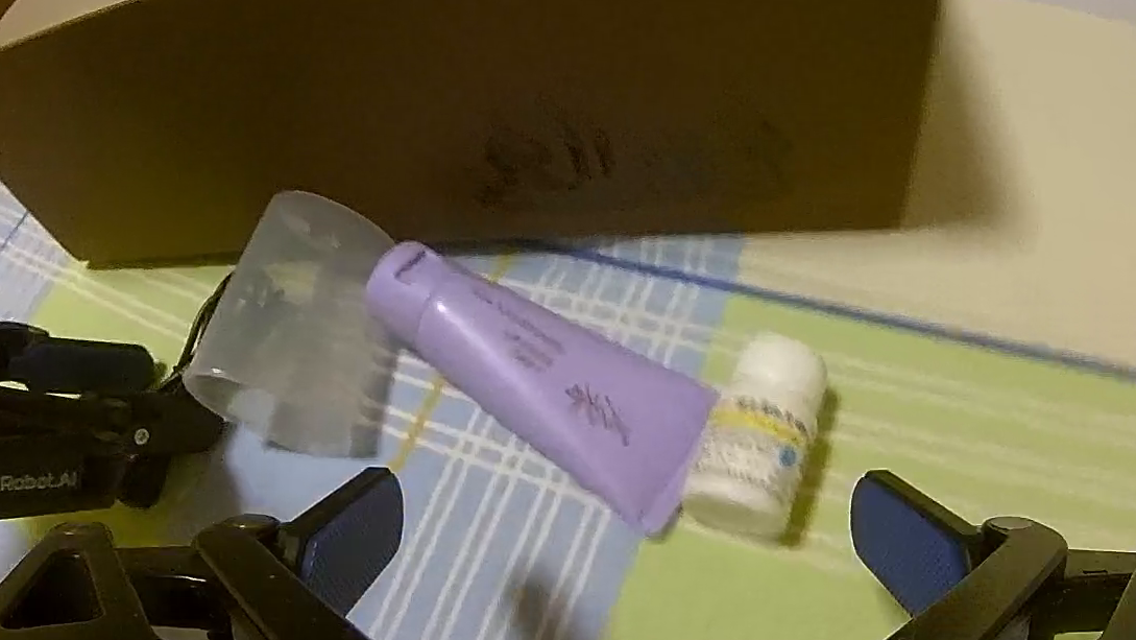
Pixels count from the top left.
Question: What depth does the camera see the purple tube at?
A) 11.6 inches B) 8.1 inches
Answer: B

Question: What depth does the camera see the bottle near 752,453 at?
A) 7.1 inches B) 10.9 inches
Answer: A

Question: Would you mind estimating how wide the bottle near 752,453 is?
Answer: 1.0 inches.

Question: How far does the bottle near 752,453 extend at its longest?
A) 1.0 inches B) 2.0 inches
Answer: B

